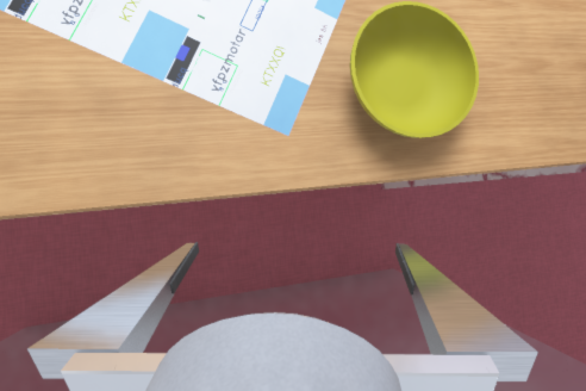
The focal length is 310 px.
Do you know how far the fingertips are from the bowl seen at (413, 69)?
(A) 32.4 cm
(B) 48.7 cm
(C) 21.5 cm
(C) 21.5 cm
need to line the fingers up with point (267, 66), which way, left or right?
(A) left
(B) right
(A) left
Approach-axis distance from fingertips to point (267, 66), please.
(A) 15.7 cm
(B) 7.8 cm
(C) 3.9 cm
(A) 15.7 cm
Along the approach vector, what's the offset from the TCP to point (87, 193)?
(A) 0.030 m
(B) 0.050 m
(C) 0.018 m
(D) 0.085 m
(D) 0.085 m
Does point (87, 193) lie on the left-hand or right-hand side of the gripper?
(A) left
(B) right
(A) left
